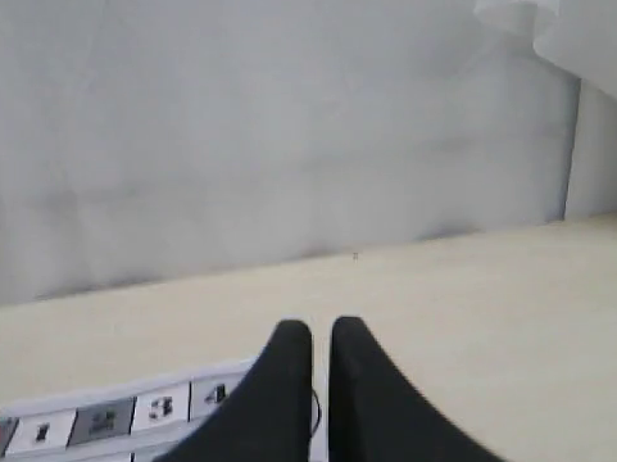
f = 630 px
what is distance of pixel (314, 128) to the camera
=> It's roughly 70.6 cm from the lens.
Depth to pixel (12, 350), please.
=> Its depth is about 62.2 cm.
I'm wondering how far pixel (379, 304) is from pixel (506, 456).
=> 22.7 cm or so.
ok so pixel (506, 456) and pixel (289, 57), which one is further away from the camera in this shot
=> Pixel (289, 57) lies farther out.
